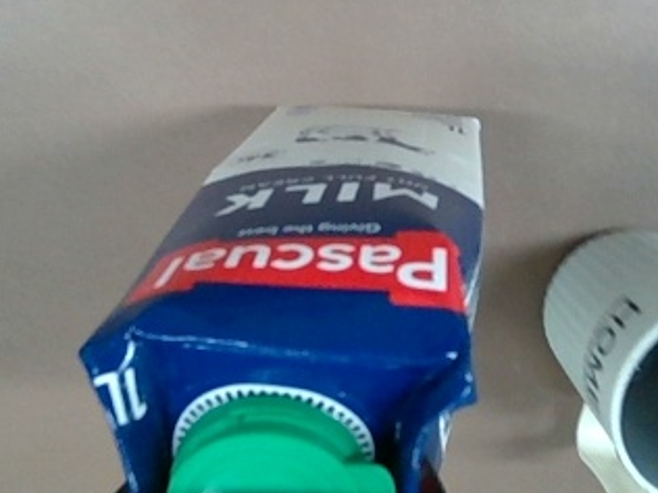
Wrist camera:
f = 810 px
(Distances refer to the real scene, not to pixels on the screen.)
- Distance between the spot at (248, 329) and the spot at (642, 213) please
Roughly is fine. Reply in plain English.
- ~281 mm
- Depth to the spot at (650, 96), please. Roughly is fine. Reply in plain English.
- Approximately 344 mm.
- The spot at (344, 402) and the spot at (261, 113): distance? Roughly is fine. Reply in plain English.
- Roughly 236 mm.
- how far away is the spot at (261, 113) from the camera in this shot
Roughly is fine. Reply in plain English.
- The depth is 342 mm.
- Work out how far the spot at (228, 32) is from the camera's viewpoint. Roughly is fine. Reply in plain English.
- Approximately 333 mm.
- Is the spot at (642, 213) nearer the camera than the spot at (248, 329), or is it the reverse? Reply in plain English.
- The spot at (248, 329), by the look of it.
